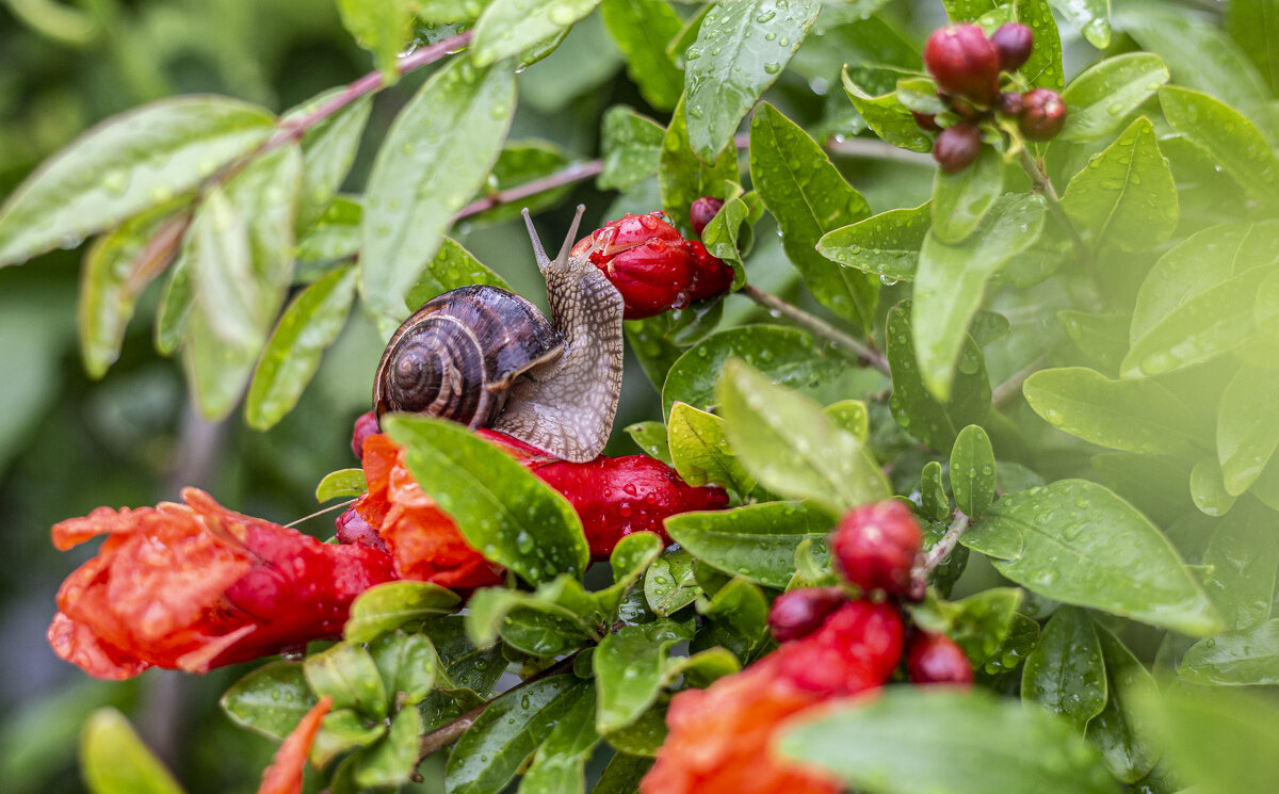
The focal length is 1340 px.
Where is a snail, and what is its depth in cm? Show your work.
Location: (514, 358)
Edge pixels: (376, 376), (619, 345)
Size in pixels = √((619 − 376)² + (376 − 345)²) = 245 px
Physical size ≈ 4.1 cm
Distance from the camera = focal length × physical size / size in pixels = 1340 × 4.1 / 245 = 22.4 cm
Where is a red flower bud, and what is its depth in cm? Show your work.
Location: (199, 588)
Edge pixels: (59, 599), (394, 576)
Size in pixels = √((394 − 59)² + (599 − 576)²) = 336 px
Physical size ≈ 4.6 cm
Distance from the camera = focal length × physical size / size in pixels = 1340 × 4.6 / 336 = 18.3 cm
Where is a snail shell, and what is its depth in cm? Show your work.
Location: (463, 356)
Edge pixels: (373, 395), (545, 319)
Size in pixels = √((545 − 373)² + (395 − 319)²) = 188 px
Physical size ≈ 3.0 cm
Distance from the camera = focal length × physical size / size in pixels = 1340 × 3.0 / 188 = 21.4 cm
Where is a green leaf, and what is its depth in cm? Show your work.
Location: (428, 174)
Edge pixels: (367, 302), (482, 69)
Size in pixels = √((482 − 367)² + (302 − 69)²) = 260 px
Physical size ≈ 3.4 cm
Distance from the camera = focal length × physical size / size in pixels = 1340 × 3.4 / 260 = 17.5 cm
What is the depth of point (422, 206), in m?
0.173
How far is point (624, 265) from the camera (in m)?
0.216
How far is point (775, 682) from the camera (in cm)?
14.7
